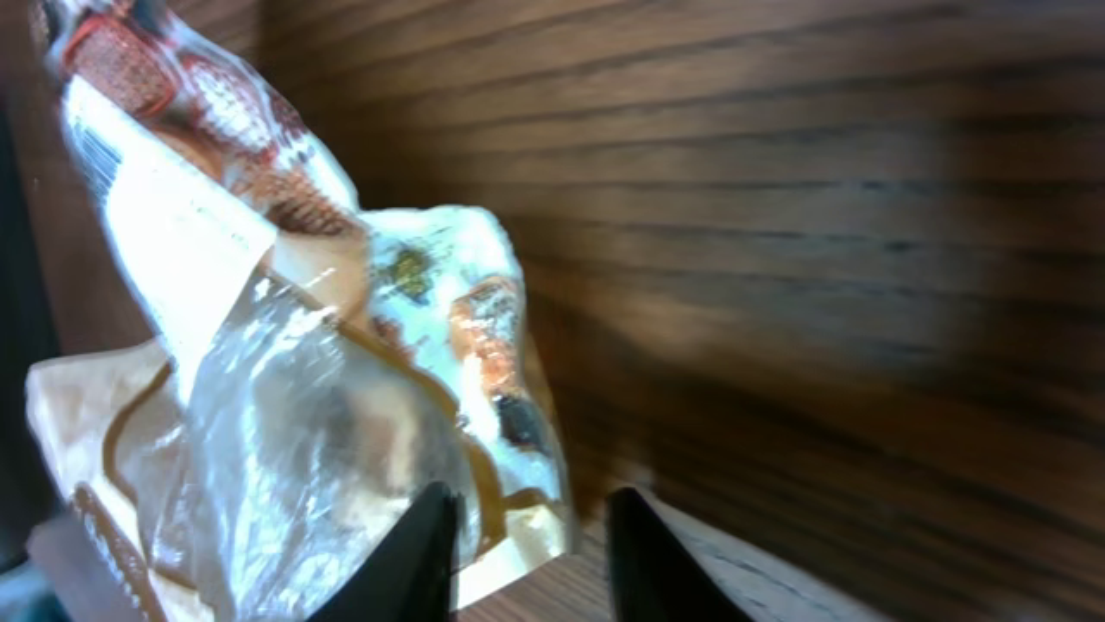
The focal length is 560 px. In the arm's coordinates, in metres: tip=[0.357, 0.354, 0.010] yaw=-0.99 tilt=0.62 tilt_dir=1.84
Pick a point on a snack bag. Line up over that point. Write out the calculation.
Snack bag: pixel (351, 389)
Going straight down, the gripper lands at: (599, 468)
Error right in the picture ≈ -0.035 m
Error up in the picture ≈ 0.018 m
Picture right, in the arm's axes = (cos(yaw), sin(yaw)) = (cos(-0.99), sin(-0.99)) = (0.549, -0.836)
Picture up, in the arm's axes = (-sin(yaw), cos(yaw)) = (0.836, 0.549)
Move = error right × picture right + error up × picture up = -0.035 × (0.549, -0.836) + 0.018 × (0.836, 0.549) = (-0.004, 0.039) m
Target = tip + move = (0.357, 0.354) + (-0.004, 0.039) = (0.353, 0.393) m
Length of the move = √((-0.004)² + 0.039²) = 0.039 m
Lined up before moving (within 0.02 m)? 0.039 ≥ 0.02, so no
